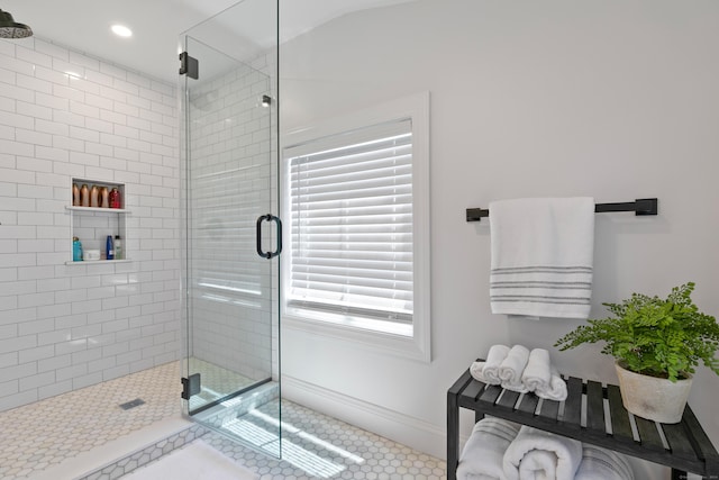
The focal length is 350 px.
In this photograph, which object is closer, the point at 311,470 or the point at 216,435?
the point at 311,470

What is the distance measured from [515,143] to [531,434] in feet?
3.91

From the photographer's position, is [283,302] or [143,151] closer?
[283,302]

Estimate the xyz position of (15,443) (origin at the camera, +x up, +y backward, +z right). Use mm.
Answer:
(-1086, -1865, -1839)

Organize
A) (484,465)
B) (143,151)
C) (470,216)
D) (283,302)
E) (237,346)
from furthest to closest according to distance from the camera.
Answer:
1. (143,151)
2. (283,302)
3. (237,346)
4. (470,216)
5. (484,465)

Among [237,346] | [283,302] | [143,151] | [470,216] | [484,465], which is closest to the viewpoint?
[484,465]

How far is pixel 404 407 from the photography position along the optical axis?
1.92m

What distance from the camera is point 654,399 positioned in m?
1.11

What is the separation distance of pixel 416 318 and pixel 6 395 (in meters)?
2.69

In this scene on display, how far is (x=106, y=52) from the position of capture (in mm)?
2635

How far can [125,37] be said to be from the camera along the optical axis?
244 centimetres

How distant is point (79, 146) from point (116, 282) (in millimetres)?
1072

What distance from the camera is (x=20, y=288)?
2336 millimetres

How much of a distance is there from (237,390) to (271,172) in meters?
1.28

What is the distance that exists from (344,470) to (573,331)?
125 cm

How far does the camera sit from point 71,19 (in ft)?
7.31

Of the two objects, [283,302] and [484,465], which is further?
[283,302]

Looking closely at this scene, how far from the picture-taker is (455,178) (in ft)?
5.74

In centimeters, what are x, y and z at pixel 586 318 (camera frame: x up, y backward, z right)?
(-31, -139, 91)

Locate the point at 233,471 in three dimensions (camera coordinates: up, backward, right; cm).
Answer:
(-114, -172, -62)

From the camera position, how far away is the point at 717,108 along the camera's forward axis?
4.04ft

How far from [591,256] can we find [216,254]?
6.12 ft

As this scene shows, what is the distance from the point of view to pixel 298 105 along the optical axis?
7.78 feet
